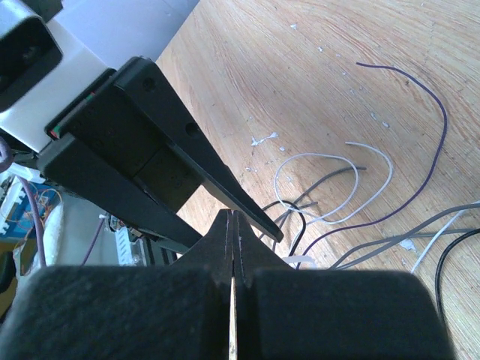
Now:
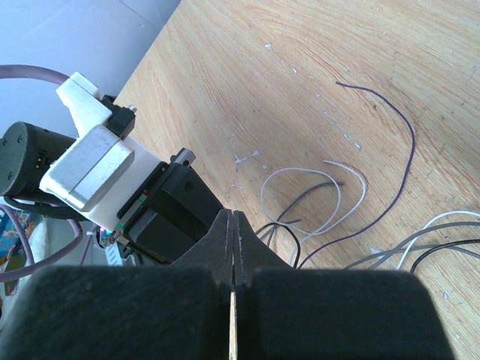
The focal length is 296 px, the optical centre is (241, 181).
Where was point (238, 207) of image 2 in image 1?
[251, 191]
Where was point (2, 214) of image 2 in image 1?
[23, 195]
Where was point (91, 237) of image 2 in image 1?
[103, 220]
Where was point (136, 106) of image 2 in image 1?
hidden
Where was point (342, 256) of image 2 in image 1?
[362, 243]
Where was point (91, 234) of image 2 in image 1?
[104, 217]
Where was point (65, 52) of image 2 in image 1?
[92, 37]
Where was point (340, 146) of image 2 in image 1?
[366, 126]
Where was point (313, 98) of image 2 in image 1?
[339, 77]
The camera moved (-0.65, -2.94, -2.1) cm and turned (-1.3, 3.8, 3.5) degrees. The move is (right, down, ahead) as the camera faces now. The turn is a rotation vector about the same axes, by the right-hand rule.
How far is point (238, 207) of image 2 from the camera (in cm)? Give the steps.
Same point in image 1: (251, 191)
Lens distortion: small
With the camera's turn undone = (251, 191) rotated by (1.3, -3.8, -3.5) degrees = (232, 184)
Parallax in y = 184 - 207 = -23 px
Pixels from centre = 184 - 181 = 3 px
Depth = (focal length · move down - pixels from centre · move ahead) / parallax = (296 · (-2.94) - 3 · (-2.1)) / (-23) = (-870.24 - (-6.3)) / (-23) = -863.94 / (-23) = 37.6 cm
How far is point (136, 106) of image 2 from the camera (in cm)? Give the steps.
Same point in image 1: hidden, so can't triangulate
Estimated depth ≈ 61.9 cm
